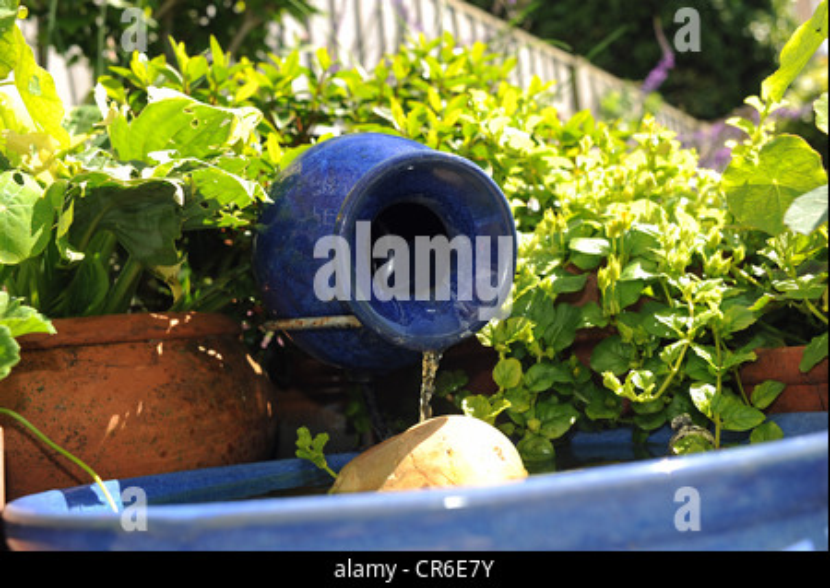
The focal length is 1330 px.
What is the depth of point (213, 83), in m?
1.32
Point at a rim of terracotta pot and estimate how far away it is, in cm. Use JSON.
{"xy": [131, 329], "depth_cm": 111.2}
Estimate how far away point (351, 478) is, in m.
1.03
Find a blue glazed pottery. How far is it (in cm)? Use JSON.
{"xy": [355, 255], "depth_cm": 106.6}
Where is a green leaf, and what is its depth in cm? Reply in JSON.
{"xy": [179, 128], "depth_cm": 109.4}
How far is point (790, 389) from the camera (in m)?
1.10
